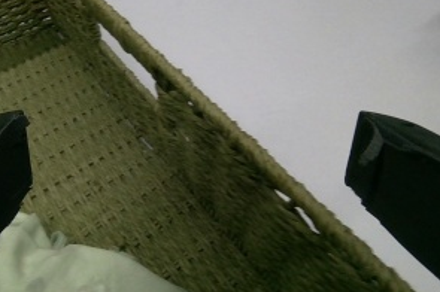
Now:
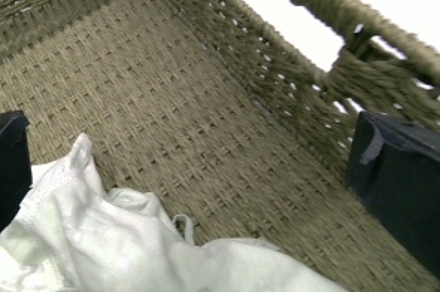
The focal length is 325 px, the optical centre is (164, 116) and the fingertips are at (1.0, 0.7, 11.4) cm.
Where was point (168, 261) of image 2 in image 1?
[17, 259]
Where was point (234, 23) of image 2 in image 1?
[113, 71]
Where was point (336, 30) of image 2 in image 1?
[147, 69]
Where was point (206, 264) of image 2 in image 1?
[48, 260]
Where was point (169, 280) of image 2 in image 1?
[10, 272]
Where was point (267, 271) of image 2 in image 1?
[105, 269]
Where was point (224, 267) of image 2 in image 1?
[65, 263]
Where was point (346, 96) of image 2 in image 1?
[171, 122]
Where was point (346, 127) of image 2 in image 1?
[185, 152]
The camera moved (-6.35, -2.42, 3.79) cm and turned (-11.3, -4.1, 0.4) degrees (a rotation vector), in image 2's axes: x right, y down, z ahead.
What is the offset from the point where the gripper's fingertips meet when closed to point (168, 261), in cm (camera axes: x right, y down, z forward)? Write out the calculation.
In image 1: (17, 259)
Lens distortion: small
With the camera's turn undone = (17, 259) rotated by (11.3, 4.1, -0.4) degrees = (53, 186)
Shift in x = 53 - 168 = -115 px
Pixels from centre = 53 - 164 = -111 px
Depth = (focal length * move right - pixels from centre * move ahead) / shift = (325 * (-6.35) - (-111) * 3.79) / (-115) = (-2063.75 - (-420.69)) / (-115) = -1643.06 / (-115) = 14.3 cm
Right of the camera = (x - centre x) * depth / focal length = (168 - 164) * 14.3 / 325 = 0.2 cm
Down from the camera = (y - centre y) * depth / focal length = (261 - 116) * 14.3 / 325 = 6.4 cm
Offset = (right, down, depth) - fingertips = (0.2, 6.4, 14.3) - (1.0, 0.7, 11.4) = (-0.8, 5.7, 2.9) cm
Would closing now pinch that exact spot? no
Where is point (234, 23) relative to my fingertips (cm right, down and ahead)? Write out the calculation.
In image 1: (113, 71)
Lens distortion: small
With the camera's turn undone = (113, 71) rotated by (11.3, 4.1, -0.4) degrees = (134, 4)
Shift in x = 134 - 234 = -100 px
Pixels from centre = 134 - 164 = -30 px
Depth = (focal length * move right - pixels from centre * move ahead) / shift = (325 * (-6.35) - (-30) * 3.79) / (-100) = (-2063.75 - (-113.7)) / (-100) = -1950.05 / (-100) = 19.5 cm
Right of the camera = (x - centre x) * depth / focal length = (234 - 164) * 19.5 / 325 = 4.2 cm
Down from the camera = (y - centre y) * depth / focal length = (23 - 116) * 19.5 / 325 = -5.6 cm
Offset = (right, down, depth) - fingertips = (4.2, -5.6, 19.5) - (1.0, 0.7, 11.4) = (3.2, -6.3, 8.1) cm
Would closing now pinch that exact spot? no
